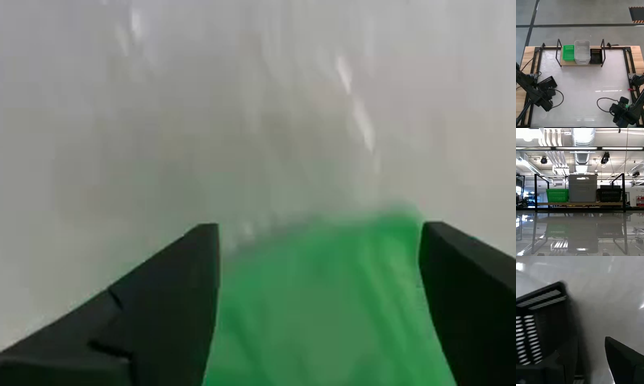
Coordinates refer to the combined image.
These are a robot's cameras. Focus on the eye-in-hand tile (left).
Operator: For this image, determine the depth of the green basket at pixel (319,335). I need it in inches. Digits only.
Robot: 7.9
Operator: Up-down offset from the TCP line to the green basket at pixel (319,335), per the wrist camera (inches)? Digits only. Positive means down.
Robot: 2.9
